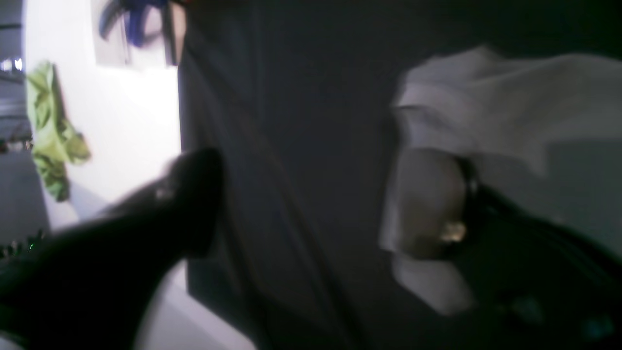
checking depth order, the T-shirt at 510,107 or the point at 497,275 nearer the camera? The T-shirt at 510,107.
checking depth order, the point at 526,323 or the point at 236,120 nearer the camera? The point at 526,323.
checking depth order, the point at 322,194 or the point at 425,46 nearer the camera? The point at 425,46.
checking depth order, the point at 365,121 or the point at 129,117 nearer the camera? The point at 365,121.
